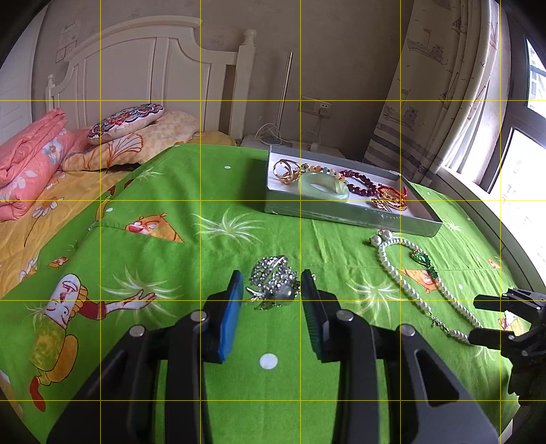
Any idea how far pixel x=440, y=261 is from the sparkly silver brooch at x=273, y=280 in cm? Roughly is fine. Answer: 27
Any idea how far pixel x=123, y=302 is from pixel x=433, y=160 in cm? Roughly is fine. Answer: 84
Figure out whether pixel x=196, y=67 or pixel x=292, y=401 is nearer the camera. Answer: pixel x=292, y=401
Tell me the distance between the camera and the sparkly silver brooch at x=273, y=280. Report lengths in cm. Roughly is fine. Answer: 11
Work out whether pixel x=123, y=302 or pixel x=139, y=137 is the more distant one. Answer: pixel x=139, y=137
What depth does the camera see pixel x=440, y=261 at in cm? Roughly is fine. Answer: 23
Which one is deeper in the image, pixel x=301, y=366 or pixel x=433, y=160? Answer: pixel x=433, y=160
